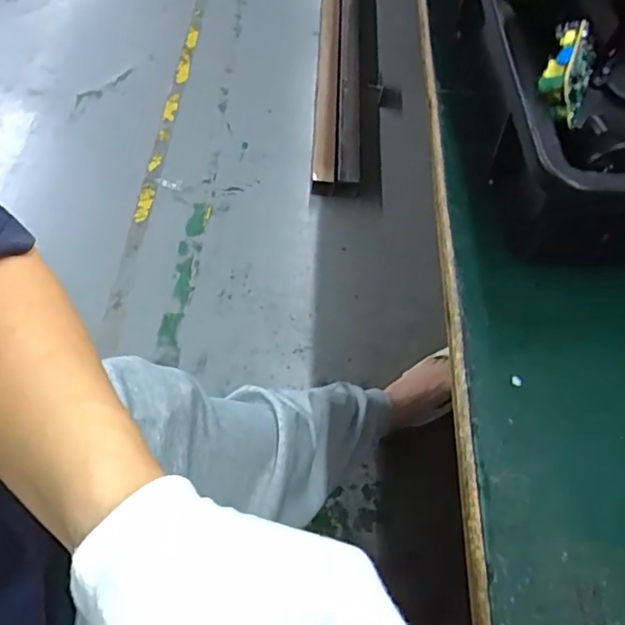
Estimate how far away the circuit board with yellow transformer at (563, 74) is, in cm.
29.9
